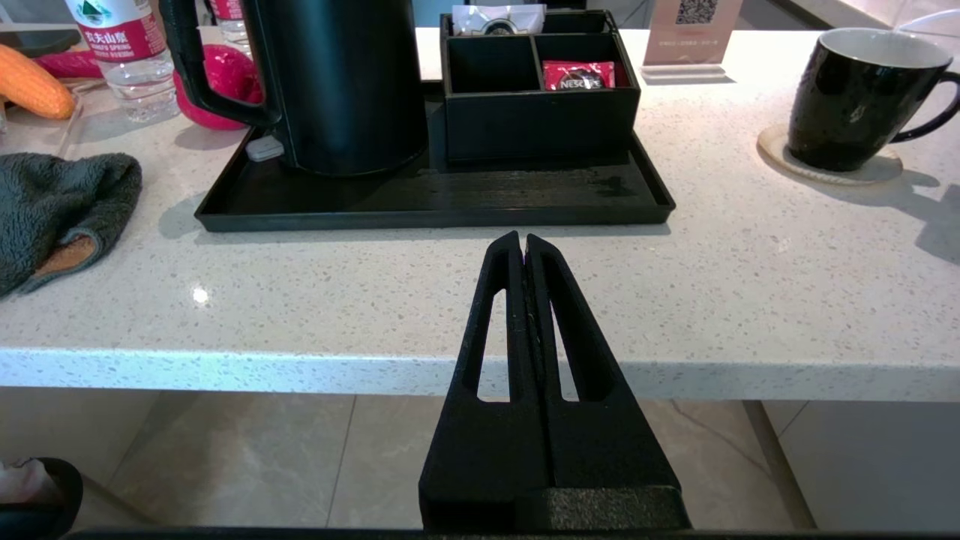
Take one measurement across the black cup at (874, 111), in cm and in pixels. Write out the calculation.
Real size ≈ 10.6 cm
Edges: (870, 156), (883, 30)
Size in the image = √((883 − 870)² + (156 − 30)²) = 127 px
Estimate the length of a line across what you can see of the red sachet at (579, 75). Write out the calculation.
Real size ≈ 6.4 cm
Edges: (544, 75), (613, 75)
Size in the image = 613 − 544 = 69 px
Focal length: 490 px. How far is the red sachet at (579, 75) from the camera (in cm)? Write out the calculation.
Depth = focal length × real size / size in the image = 490 × 6.4 / 69 = 45.4 cm
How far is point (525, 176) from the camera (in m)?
0.417
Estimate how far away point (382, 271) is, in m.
0.340
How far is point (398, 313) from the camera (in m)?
0.313
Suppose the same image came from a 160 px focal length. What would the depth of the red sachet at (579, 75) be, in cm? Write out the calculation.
Depth = focal length × real size / size in the image = 160 × 6.4 / 69 = 14.8 cm
